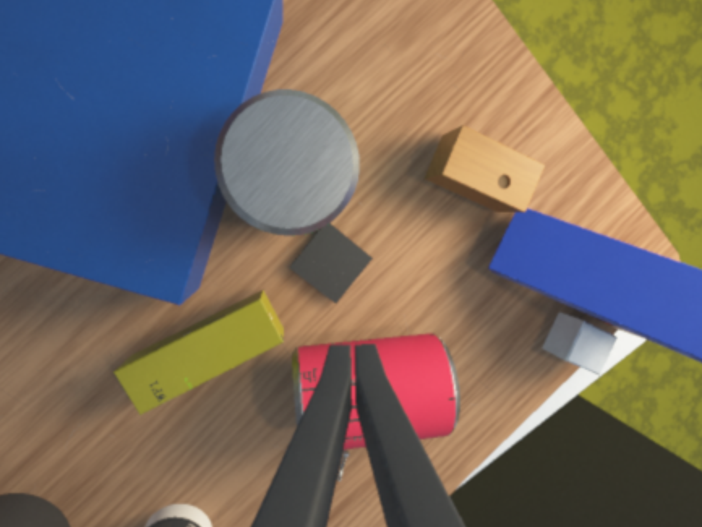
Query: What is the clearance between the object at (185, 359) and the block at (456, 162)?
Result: ~15.2 cm
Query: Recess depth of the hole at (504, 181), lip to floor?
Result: ~0.5 cm
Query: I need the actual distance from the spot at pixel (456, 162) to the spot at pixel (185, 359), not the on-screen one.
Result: ~23.0 cm
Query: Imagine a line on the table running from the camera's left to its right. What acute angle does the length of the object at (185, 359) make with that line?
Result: ~26°
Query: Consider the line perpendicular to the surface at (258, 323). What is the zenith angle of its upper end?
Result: ~0°
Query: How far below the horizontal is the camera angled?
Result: ~79°
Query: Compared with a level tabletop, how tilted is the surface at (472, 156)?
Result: ~0°
